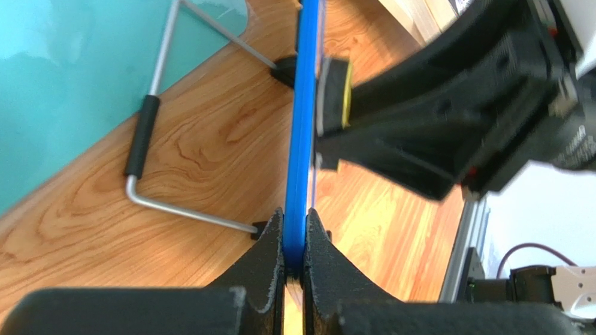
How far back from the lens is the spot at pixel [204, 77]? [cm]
Roughly 28.5 centimeters.

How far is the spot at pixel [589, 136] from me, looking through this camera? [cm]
Roughly 18.2 centimeters.

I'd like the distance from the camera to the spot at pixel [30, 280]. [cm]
Roughly 17.7 centimeters.

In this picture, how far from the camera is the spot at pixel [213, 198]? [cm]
Roughly 27.1 centimeters.

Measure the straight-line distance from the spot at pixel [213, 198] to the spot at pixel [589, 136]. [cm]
Roughly 21.8 centimeters.

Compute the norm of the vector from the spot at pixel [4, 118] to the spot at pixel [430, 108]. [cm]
Roughly 20.2 centimeters.

